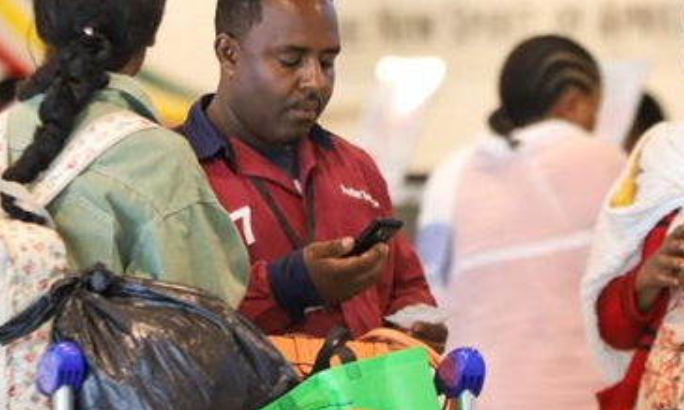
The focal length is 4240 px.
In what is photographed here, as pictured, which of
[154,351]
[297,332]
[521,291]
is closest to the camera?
[154,351]

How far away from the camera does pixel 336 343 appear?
19.7 ft

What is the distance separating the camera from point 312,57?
676 cm

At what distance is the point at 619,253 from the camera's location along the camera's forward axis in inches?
284

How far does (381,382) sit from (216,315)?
28cm

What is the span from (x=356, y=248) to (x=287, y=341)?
0.25m

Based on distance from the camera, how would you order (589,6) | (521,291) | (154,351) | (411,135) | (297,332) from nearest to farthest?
(154,351) → (297,332) → (521,291) → (411,135) → (589,6)

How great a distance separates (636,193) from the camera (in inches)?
285

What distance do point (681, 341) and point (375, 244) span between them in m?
0.71

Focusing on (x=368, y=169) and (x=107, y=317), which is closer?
(x=107, y=317)

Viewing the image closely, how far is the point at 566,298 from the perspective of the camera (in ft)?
30.7

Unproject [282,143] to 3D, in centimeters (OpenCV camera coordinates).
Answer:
(-10, -10, 682)

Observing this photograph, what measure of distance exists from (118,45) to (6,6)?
44.9 feet

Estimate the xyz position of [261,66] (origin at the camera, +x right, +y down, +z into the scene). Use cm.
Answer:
(-13, -22, 670)

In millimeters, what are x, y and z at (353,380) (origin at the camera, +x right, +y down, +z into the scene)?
(15, 241, 5815)

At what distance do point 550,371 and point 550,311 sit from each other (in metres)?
0.13

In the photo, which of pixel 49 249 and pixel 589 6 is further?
pixel 589 6

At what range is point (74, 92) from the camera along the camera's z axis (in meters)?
6.34

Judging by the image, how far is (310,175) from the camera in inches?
272

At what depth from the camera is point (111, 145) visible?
6200 millimetres

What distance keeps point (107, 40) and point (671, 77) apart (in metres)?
10.6

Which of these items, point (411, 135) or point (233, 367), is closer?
point (233, 367)

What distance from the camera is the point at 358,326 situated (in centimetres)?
688
